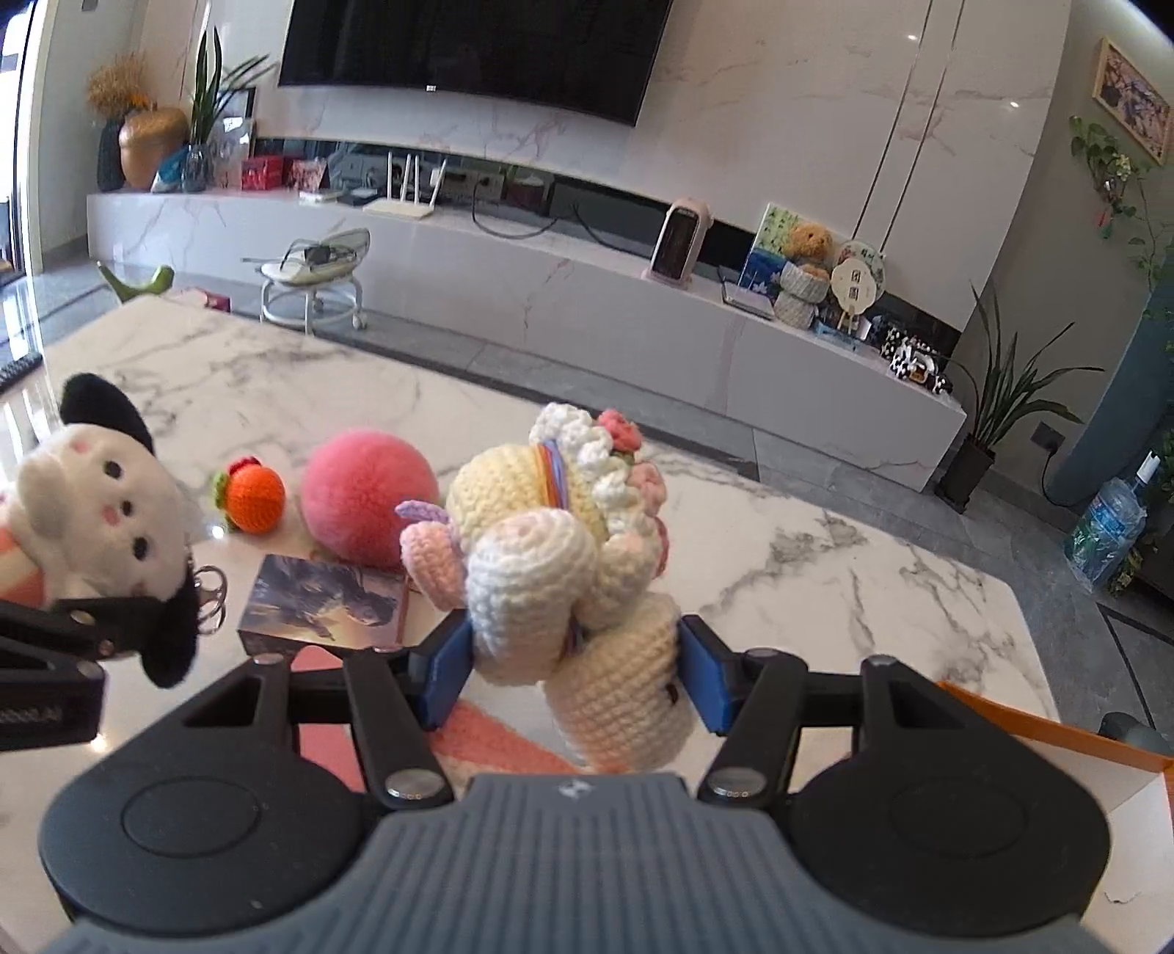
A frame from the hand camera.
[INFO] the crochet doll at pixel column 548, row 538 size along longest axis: 8.6 cm.
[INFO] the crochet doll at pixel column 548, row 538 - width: 5.1 cm.
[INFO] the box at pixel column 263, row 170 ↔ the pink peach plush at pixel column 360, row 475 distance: 188.5 cm.
